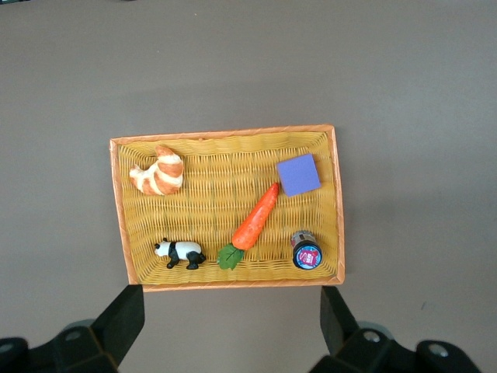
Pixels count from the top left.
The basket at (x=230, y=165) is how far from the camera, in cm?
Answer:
About 58.5 centimetres.
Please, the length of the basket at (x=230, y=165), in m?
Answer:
0.400 metres end to end.
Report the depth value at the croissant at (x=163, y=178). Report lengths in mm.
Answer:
Roughly 543 millimetres from the viewpoint.
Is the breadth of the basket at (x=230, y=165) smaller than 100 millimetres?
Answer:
no
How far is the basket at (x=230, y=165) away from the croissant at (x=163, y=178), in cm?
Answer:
Close to 12.8 centimetres.
